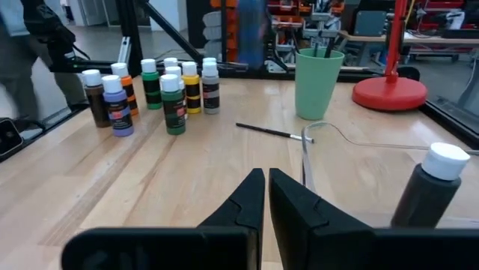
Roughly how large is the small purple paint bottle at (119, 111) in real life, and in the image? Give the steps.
Actual size ≈ 10.3 cm
Edges: (110, 75), (125, 136)
Size in pixels = √((125 − 110)² + (136 − 75)²) = 63 px
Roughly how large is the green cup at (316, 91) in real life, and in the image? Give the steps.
Actual size ≈ 13.6 cm
Edges: (315, 119), (320, 49)
Size in pixels = √((320 − 315)² + (119 − 49)²) = 70 px
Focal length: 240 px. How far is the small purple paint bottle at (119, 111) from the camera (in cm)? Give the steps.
Distance from the camera = focal length × actual size ÷ size in pixels = 240 × 10.3 ÷ 63 = 39.2 cm
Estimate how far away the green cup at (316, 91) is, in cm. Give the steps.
Distance from the camera = focal length × actual size ÷ size in pixels = 240 × 13.6 ÷ 70 = 46.6 cm
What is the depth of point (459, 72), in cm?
351.8
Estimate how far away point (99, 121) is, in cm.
44.1
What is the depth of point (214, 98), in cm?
48.8
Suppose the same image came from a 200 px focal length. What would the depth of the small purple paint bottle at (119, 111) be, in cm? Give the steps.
Distance from the camera = focal length × actual size ÷ size in pixels = 200 × 10.3 ÷ 63 = 32.7 cm
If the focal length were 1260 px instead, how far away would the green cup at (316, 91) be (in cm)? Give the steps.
Distance from the camera = focal length × actual size ÷ size in pixels = 1260 × 13.6 ÷ 70 = 244.8 cm
